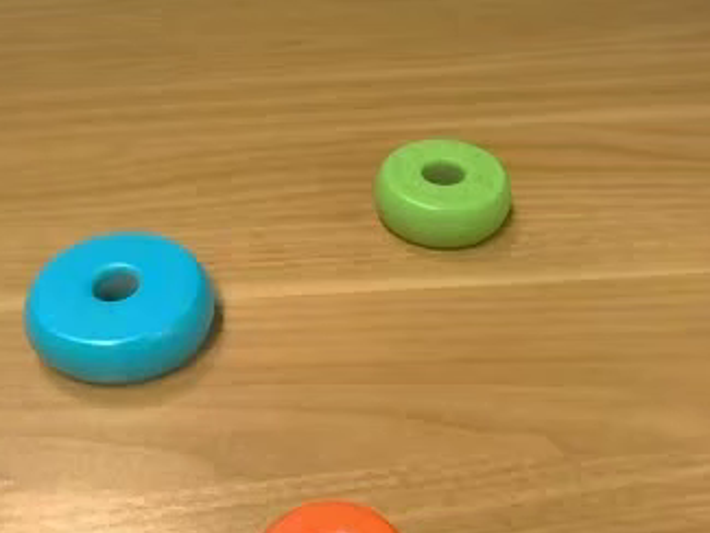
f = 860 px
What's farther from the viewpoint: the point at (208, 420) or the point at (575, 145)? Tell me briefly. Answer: Looks like the point at (575, 145).
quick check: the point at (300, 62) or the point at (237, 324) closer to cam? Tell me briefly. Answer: Closer: the point at (237, 324)
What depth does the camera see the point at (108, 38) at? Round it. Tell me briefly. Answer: About 46 centimetres.
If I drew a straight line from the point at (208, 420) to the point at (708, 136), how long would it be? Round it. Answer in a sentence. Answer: The distance is about 27 centimetres.
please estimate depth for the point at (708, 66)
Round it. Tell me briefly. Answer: Approximately 45 centimetres.
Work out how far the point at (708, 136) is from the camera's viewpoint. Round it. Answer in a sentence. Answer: The depth is 40 centimetres.
